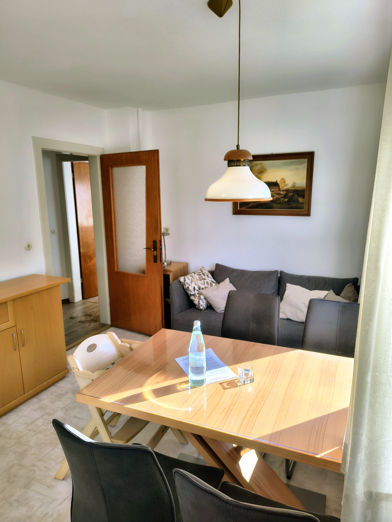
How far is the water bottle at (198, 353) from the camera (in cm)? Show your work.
Edges: (196, 320), (197, 386)
Actual size ≈ 29.0 cm
Apparent size = √((197 − 196)² + (386 − 320)²) = 66 px
Focal length ≈ 350 px
Depth = focal length × actual size ÷ apparent size = 350 × 29.0 ÷ 66 = 153.8 cm
